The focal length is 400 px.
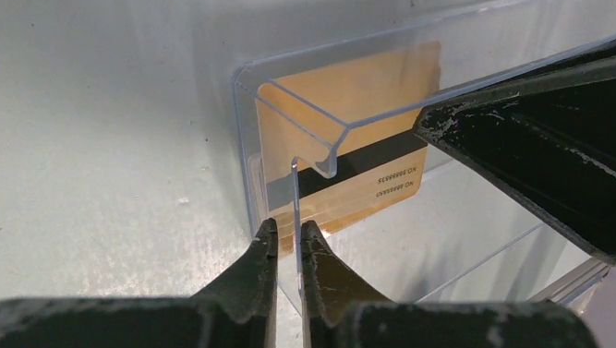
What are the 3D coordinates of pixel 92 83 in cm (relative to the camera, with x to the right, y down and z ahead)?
(-6.4, -2.7, 11.5)

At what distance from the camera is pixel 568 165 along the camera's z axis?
0.136 meters

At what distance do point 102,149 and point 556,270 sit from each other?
1.770 ft

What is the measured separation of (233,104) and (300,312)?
0.136 metres

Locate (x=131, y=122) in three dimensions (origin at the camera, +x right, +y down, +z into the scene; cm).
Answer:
(-5.7, -1.7, 12.6)

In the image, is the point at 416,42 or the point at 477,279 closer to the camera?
the point at 416,42

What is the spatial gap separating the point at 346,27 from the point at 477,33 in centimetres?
8.5

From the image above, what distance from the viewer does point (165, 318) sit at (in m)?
0.033

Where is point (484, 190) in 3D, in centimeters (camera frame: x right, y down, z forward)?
(12.6, 1.2, 28.8)

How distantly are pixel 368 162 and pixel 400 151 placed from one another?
1.9cm

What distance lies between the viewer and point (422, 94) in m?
0.195

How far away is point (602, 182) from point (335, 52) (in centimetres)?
10.3

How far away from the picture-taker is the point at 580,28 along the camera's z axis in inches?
10.15

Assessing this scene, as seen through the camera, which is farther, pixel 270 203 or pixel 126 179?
pixel 270 203

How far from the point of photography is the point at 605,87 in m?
0.125

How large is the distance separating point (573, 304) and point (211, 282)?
28.87 inches

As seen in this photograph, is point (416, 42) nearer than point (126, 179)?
No

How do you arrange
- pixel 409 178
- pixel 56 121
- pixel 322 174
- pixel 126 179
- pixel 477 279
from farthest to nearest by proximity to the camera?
1. pixel 477 279
2. pixel 409 178
3. pixel 322 174
4. pixel 126 179
5. pixel 56 121

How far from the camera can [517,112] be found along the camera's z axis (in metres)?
0.141

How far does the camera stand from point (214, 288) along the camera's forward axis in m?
0.083

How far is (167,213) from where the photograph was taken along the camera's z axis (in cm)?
15.0

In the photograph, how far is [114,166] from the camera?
5.11 inches

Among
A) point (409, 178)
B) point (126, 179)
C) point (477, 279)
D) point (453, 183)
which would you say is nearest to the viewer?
point (126, 179)
